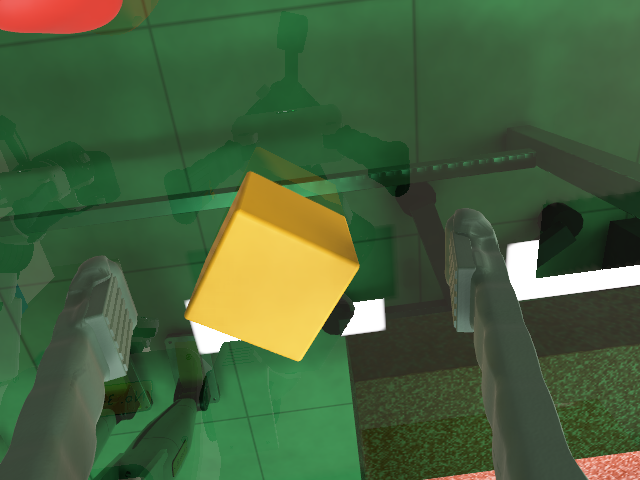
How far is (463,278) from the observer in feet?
0.449

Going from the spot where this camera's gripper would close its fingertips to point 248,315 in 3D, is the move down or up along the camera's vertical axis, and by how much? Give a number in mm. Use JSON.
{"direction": "down", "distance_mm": 21}

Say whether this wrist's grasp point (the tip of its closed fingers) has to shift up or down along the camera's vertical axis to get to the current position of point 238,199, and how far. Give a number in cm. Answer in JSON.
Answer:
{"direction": "up", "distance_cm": 2.7}

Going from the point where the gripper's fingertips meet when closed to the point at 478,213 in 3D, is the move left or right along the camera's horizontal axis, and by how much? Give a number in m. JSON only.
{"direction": "right", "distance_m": 0.071}

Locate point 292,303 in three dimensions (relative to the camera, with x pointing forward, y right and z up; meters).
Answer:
(0.181, -0.011, -0.026)

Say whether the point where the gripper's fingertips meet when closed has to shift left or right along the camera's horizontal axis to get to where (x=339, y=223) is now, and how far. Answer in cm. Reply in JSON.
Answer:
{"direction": "right", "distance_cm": 2.2}

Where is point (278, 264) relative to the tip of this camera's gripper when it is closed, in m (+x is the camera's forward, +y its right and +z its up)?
(-0.003, -0.003, 0.001)

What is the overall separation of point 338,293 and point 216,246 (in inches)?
2.08

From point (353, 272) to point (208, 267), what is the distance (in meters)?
0.058

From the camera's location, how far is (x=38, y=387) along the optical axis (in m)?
0.111

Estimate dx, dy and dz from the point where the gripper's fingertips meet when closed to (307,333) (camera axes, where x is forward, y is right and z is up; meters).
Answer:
(0.012, 0.008, -0.029)

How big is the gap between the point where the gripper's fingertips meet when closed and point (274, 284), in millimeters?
9

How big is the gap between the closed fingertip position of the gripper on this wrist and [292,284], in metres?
0.007

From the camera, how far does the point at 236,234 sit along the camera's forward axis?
0.167 metres

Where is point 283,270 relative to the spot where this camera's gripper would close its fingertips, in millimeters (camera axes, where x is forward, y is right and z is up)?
(-1, -1, -1)

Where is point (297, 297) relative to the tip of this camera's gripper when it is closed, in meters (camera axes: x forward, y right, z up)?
(0.004, 0.004, -0.013)

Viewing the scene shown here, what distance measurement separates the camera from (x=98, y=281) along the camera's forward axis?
0.154 metres

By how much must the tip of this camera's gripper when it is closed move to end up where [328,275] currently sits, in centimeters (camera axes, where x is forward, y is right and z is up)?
(0.1, 1.7, -0.3)

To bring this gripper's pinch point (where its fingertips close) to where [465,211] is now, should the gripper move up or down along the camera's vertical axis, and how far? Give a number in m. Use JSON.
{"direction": "up", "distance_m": 0.021}

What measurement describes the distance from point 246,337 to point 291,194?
70 mm
